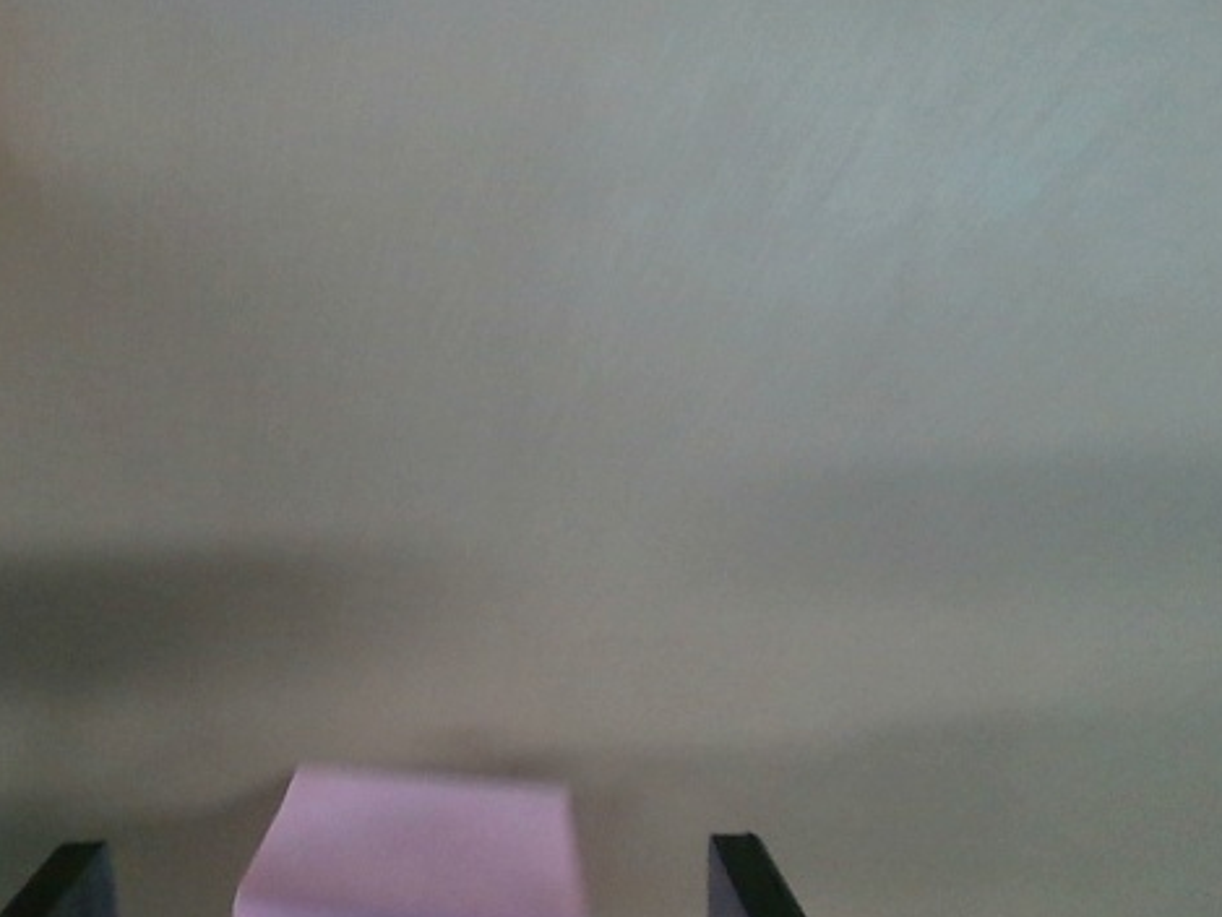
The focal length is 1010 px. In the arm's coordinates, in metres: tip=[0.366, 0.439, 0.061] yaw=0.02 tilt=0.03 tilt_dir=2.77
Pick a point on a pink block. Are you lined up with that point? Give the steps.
Pink block: pixel (410, 910)
Spot straight below the gripper: (441, 716)
Gap right in the image ≈ 0.000 m
Gap up in the image ≈ -0.009 m
Image right, in the arm's axes = (cos(yaw), sin(yaw)) = (cos(0.02), sin(0.02)) = (1.000, 0.020)
Image up, in the arm's axes = (-sin(yaw), cos(yaw)) = (-0.020, 1.000)
Move = gap right × image right + gap up × image up = 0.000 × (1.000, 0.020) + (-0.009) × (-0.020, 1.000) = (0.000, -0.009) m
Target = tip + move = (0.366, 0.439) + (0.000, -0.009) = (0.366, 0.430) m
Distance to move = √(0.000² + (-0.009)²) = 0.009 m
Lined up (within 0.02 m)? 0.009 < 0.02, so yes
